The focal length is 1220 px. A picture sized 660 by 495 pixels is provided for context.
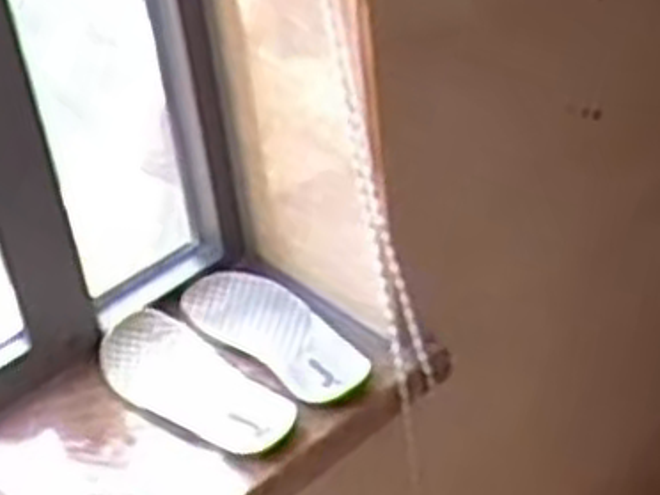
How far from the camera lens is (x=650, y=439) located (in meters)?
1.599

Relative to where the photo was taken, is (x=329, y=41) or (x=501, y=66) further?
(x=501, y=66)

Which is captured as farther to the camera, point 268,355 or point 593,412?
point 593,412

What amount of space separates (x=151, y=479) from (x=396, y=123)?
627mm

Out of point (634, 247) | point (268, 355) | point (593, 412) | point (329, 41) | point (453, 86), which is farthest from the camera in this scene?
point (593, 412)

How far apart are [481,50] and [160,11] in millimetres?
391

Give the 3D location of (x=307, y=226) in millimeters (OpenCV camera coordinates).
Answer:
(-16, -16, 893)

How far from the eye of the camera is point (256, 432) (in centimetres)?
80.9

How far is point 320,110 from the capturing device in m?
0.802

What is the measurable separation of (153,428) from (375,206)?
0.713 feet

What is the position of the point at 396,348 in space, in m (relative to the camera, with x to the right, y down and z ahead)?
(0.046, 0.071, 0.851)

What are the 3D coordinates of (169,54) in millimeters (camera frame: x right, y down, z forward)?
(-118, -143, 904)

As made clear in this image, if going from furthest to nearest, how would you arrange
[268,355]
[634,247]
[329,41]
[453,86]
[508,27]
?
[634,247] → [453,86] → [508,27] → [268,355] → [329,41]

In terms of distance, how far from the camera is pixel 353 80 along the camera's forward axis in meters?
0.752

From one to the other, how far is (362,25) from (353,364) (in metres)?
0.235

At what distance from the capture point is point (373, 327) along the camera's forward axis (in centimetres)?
88.0

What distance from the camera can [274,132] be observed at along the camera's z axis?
890 millimetres

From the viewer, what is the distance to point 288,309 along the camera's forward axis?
36.24 inches

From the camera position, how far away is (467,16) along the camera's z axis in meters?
1.122

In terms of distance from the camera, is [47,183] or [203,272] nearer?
[47,183]

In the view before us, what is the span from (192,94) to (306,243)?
140 millimetres

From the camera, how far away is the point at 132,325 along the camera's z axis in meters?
0.908

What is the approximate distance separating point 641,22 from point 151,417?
53.2 cm
